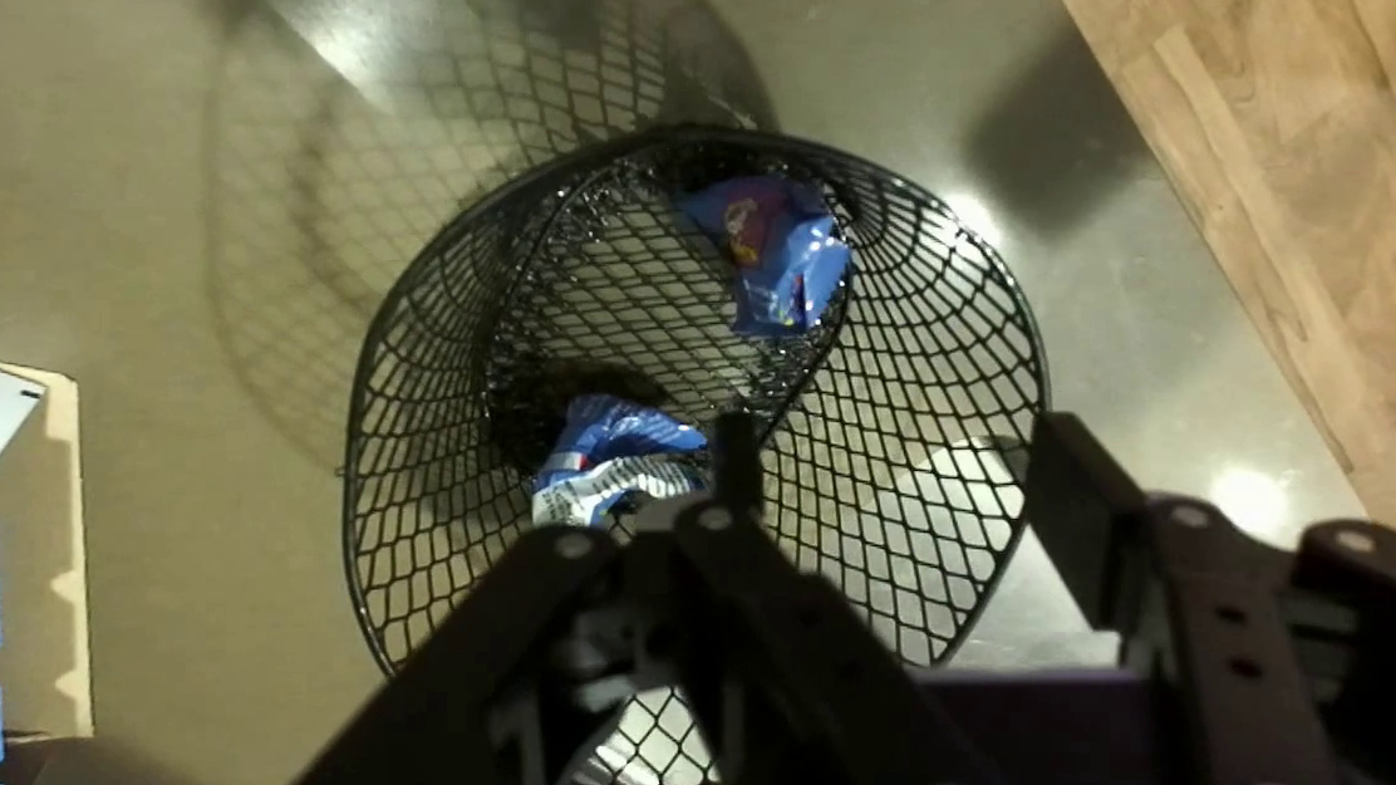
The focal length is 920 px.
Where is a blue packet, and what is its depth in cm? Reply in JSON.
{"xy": [763, 219], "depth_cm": 28.4}
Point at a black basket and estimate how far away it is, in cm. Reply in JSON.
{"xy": [563, 300], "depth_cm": 30.7}
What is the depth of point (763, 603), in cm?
9.8
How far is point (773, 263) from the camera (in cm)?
28.4
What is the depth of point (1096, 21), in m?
1.07
